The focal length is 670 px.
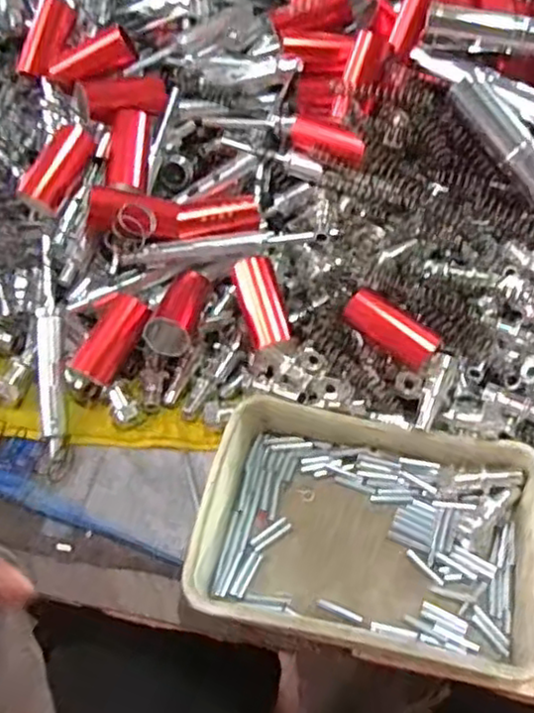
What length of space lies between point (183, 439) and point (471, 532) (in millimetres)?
200

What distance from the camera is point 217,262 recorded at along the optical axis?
499mm

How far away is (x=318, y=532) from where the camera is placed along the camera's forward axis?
431mm

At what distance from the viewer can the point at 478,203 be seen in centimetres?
44.3

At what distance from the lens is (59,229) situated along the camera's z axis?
1.609ft

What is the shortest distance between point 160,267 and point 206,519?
18.8cm

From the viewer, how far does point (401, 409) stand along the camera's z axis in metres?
0.45

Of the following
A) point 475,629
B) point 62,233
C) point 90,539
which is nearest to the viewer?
point 475,629

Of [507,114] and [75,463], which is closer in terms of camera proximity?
[507,114]

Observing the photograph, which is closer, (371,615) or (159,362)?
(371,615)

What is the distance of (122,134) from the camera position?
1.571ft

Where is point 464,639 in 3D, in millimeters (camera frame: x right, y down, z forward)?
(115, 164, 389)

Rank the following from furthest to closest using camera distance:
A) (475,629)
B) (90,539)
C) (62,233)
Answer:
(62,233) → (90,539) → (475,629)

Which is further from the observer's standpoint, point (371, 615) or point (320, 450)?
point (320, 450)

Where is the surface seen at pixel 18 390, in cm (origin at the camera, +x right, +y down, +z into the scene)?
(-17.5, 2.3, 49.2)

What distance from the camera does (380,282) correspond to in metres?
0.45

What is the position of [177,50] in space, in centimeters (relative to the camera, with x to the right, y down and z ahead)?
(-7.3, -25.2, 54.6)

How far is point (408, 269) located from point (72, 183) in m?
0.25

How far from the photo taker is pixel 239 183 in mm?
510

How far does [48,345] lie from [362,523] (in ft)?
0.80

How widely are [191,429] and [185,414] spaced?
12mm

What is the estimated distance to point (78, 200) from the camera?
19.61 inches

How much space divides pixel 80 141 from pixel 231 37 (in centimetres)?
16.4
